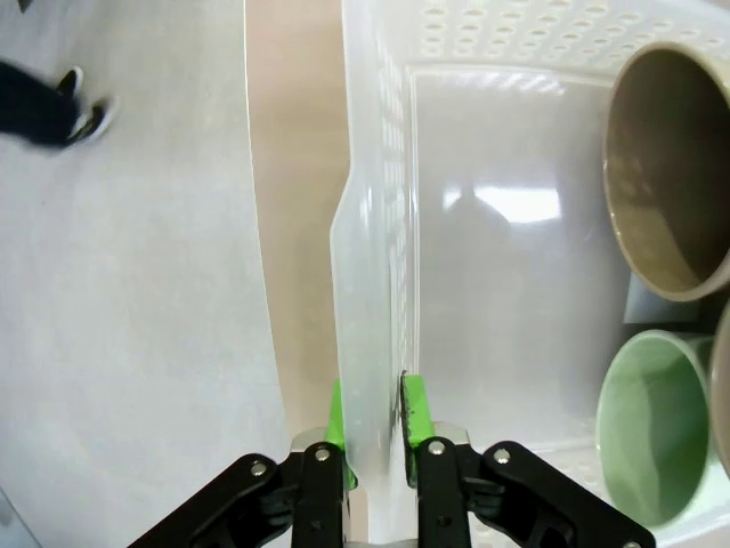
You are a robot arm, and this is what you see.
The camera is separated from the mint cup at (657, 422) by 16.4 centimetres.
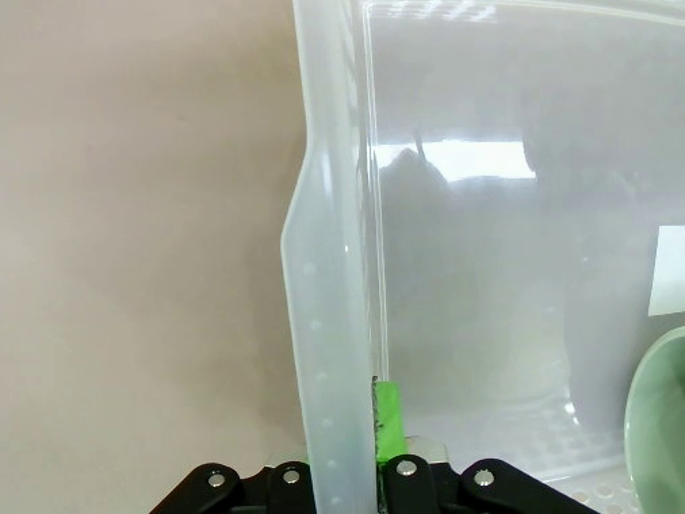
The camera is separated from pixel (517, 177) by 15.4 centimetres.
